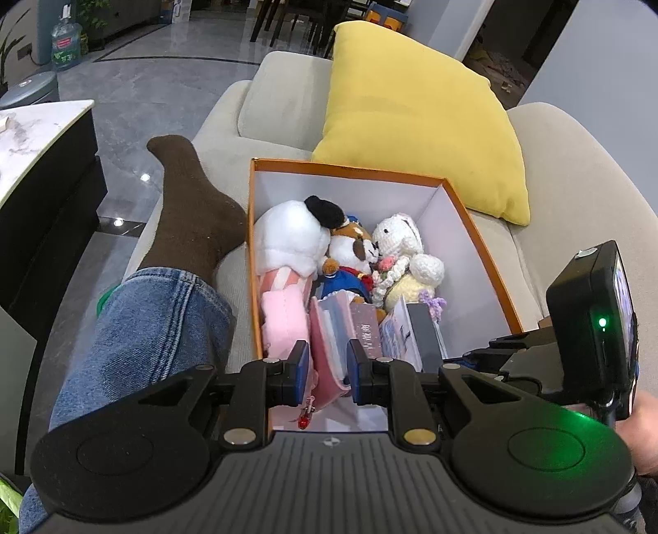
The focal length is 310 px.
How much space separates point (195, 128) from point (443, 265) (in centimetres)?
118.1

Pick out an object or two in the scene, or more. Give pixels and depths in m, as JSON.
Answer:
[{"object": "beige sofa", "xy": [575, 197], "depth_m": 0.444}, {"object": "plain yellow cushion", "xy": [415, 118], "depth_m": 0.441}]

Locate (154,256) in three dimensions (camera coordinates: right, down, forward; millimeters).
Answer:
(-170, -18, 266)

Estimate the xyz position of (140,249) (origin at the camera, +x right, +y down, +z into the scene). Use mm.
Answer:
(-236, -32, 335)

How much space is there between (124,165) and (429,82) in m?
1.00

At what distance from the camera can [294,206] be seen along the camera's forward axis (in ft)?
0.91

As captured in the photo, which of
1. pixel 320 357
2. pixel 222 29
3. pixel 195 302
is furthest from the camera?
pixel 222 29

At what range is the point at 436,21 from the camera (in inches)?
51.44

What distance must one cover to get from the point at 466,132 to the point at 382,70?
184mm

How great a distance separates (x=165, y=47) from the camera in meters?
1.59

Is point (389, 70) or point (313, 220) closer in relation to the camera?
point (313, 220)

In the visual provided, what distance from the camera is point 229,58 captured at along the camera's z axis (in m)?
1.61

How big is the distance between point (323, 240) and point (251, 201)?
0.256 feet

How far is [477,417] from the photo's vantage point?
0.207ft

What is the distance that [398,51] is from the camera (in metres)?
0.46

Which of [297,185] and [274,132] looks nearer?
[297,185]

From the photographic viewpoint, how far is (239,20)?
7.732ft

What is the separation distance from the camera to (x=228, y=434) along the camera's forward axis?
61mm
